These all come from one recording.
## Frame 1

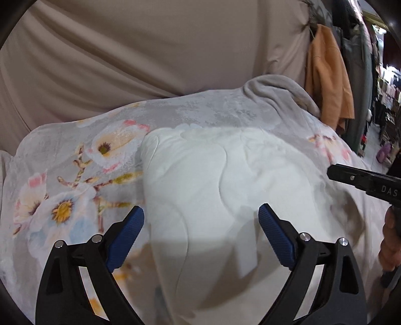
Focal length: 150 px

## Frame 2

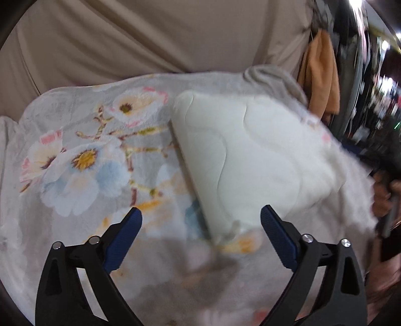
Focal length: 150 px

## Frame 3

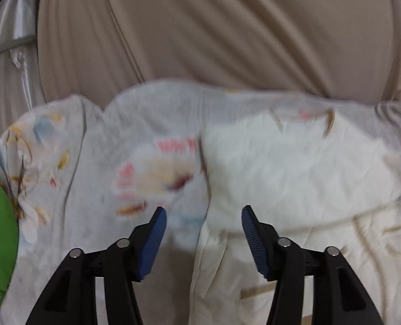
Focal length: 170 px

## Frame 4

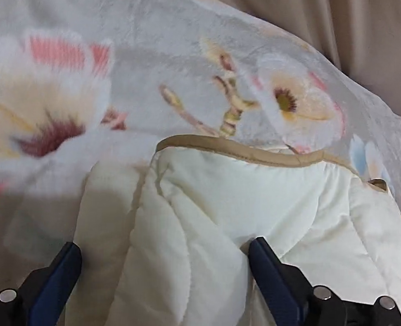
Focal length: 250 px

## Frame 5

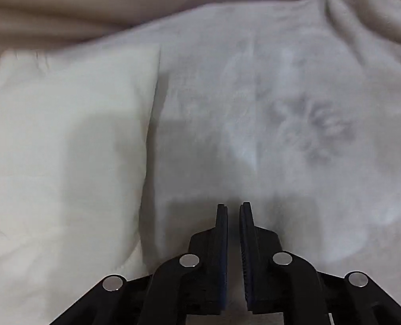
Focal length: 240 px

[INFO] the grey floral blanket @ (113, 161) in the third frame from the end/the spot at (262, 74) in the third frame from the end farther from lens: the spot at (262, 74) in the third frame from the end
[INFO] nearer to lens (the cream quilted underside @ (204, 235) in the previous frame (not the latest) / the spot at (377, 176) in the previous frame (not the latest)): the cream quilted underside @ (204, 235) in the previous frame (not the latest)
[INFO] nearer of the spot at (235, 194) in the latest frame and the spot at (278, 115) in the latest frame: the spot at (235, 194) in the latest frame
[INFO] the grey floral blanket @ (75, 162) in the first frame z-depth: 0.300 metres
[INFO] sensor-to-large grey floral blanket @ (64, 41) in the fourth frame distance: 0.201 metres
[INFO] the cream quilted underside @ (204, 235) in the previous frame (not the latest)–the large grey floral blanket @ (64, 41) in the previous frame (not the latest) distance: 0.219 metres
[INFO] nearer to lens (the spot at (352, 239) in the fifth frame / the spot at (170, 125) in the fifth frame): the spot at (352, 239) in the fifth frame
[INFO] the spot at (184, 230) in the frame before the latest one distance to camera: 0.106 metres
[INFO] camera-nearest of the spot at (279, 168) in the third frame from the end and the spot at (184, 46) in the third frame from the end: the spot at (279, 168) in the third frame from the end
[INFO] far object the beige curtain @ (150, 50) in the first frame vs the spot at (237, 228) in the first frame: the beige curtain @ (150, 50) in the first frame
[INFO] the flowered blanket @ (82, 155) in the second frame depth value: 0.272 metres
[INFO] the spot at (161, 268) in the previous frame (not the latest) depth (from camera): 0.095 metres
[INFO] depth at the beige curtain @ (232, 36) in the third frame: 0.361 metres
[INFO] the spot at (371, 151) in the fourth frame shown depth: 0.364 metres
